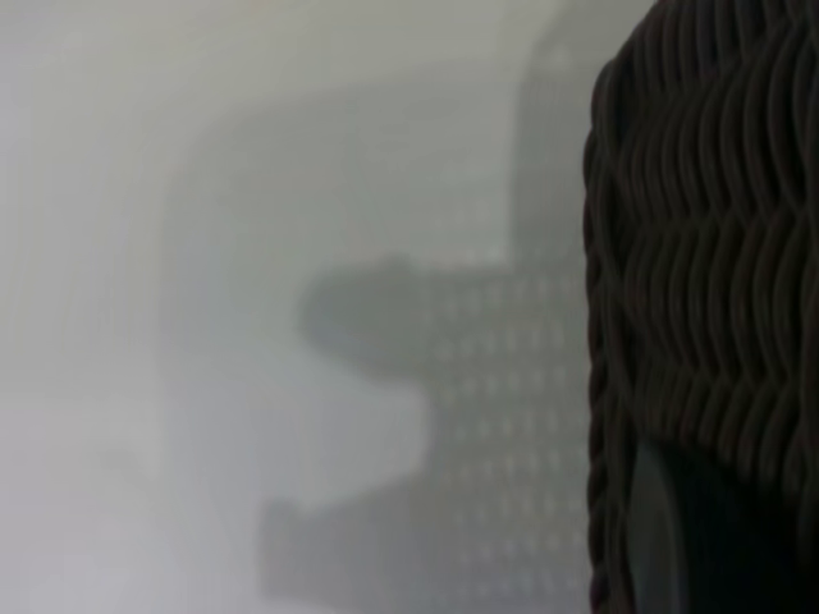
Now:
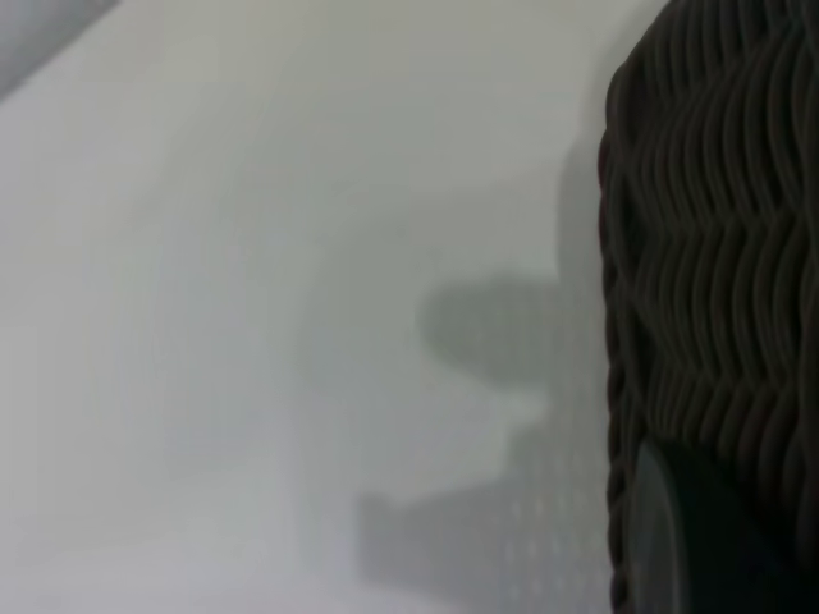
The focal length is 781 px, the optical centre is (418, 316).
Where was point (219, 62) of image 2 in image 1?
out of view
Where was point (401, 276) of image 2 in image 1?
[417, 200]
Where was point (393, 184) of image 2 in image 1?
[440, 105]
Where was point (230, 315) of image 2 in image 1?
[225, 179]
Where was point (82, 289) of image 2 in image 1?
[69, 98]
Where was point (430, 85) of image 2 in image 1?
[510, 19]
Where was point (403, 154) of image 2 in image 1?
[460, 78]
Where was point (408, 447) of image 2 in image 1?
[369, 372]
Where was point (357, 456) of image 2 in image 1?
[313, 365]
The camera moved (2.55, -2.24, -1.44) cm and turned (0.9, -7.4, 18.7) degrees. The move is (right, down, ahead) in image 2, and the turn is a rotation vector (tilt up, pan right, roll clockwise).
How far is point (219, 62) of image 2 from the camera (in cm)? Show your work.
In image 1: out of view, so can't triangulate
Estimated depth ≈ 27.9 cm
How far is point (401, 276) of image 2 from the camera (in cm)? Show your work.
In image 1: (417, 200)
Lens distortion: small
With the camera's turn undone = (417, 200) rotated by (-0.9, 7.4, -18.7) degrees = (481, 202)
Shift in x = 481 - 401 = 80 px
Pixels from centre = 481 - 418 = 63 px
Depth = (focal length × move right - pixels from centre × move ahead) / shift = (781 × 2.55 - 63 × (-1.44)) / 80 = (1991.55 - (-90.72)) / 80 = 2082.27 / 80 = 26.0 cm
